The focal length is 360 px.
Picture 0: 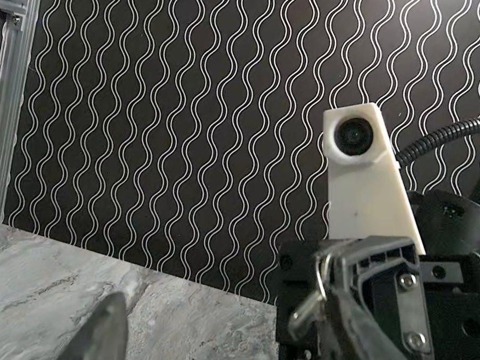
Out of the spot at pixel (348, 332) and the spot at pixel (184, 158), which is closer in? spot at pixel (348, 332)
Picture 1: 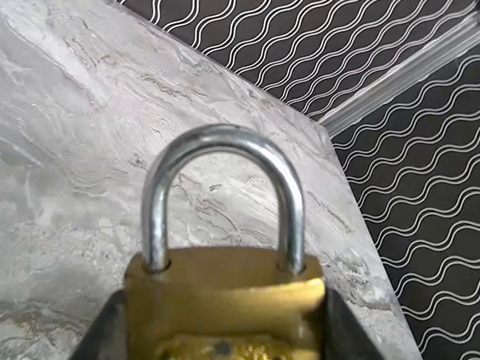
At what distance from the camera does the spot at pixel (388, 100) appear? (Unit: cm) 78.5
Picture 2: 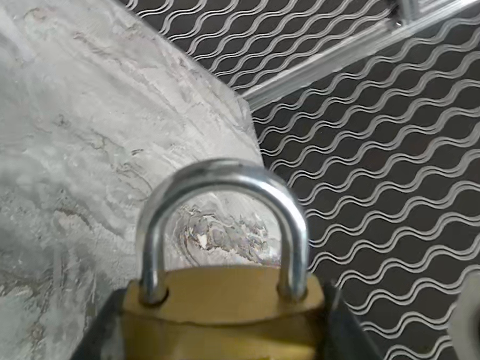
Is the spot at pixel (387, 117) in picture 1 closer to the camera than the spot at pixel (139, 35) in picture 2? no
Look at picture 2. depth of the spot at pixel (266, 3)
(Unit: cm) 61.5
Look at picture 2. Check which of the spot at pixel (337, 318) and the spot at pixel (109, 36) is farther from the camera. spot at pixel (109, 36)
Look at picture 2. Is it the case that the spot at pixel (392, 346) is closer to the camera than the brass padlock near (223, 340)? no
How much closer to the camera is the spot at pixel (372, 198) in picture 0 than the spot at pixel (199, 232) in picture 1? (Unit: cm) 15.9
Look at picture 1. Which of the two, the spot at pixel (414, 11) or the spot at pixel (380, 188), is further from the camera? spot at pixel (380, 188)
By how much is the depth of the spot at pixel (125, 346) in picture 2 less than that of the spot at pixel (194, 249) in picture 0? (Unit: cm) 66.9
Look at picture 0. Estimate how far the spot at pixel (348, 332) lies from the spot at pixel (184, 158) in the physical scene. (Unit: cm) 63.3
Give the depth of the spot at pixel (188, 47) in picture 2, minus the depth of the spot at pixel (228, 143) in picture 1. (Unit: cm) 58.5
